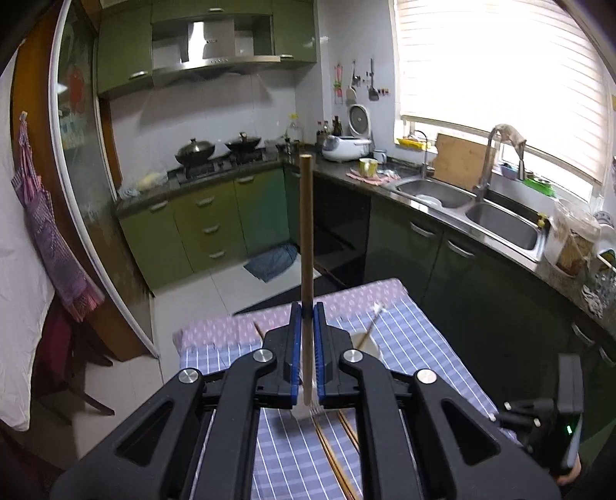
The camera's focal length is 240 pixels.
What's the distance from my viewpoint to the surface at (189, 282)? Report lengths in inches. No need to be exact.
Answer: 70 in.
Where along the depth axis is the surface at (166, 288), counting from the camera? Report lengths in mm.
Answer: 1680 mm.
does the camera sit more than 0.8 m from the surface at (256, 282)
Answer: Yes.
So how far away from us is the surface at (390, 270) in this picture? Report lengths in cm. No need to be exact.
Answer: 115 cm.
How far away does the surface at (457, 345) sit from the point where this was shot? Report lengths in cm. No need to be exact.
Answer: 87 cm.
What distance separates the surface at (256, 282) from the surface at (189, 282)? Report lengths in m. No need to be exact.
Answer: 0.59 m.
